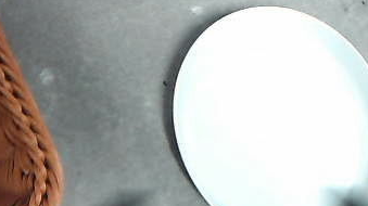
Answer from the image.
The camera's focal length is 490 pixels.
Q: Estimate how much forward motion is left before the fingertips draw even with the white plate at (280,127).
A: Around 24.3 centimetres.
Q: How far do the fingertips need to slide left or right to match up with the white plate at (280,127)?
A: 3.1 centimetres to the right.
